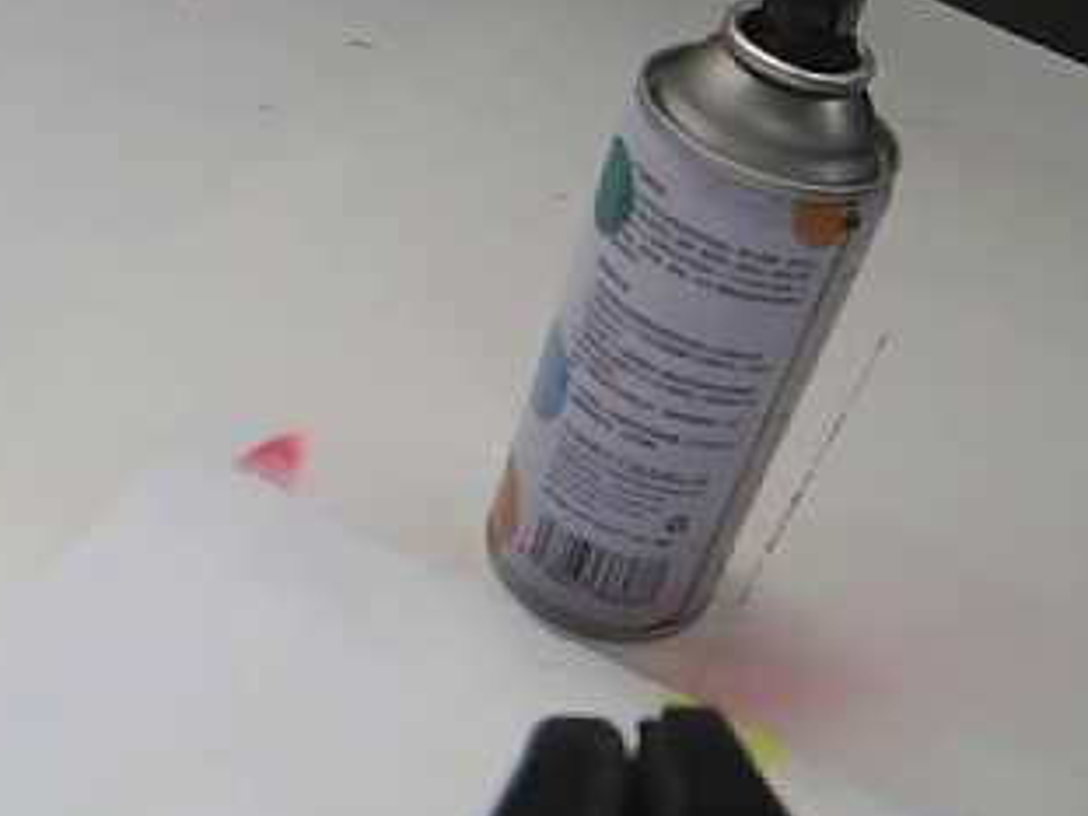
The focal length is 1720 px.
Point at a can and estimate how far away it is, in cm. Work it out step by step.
Position in the image: (750, 159)
Edge pixels: (582, 248), (821, 349)
Size in pixels = √((821 - 582)² + (349 - 248)²) = 259 px
Physical size ≈ 5.8 cm
Depth = focal length · physical size / size in pixels = 1720 · 5.8 / 259 = 38.5 cm
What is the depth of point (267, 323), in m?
0.492
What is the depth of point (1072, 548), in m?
0.506
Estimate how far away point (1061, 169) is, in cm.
70.6
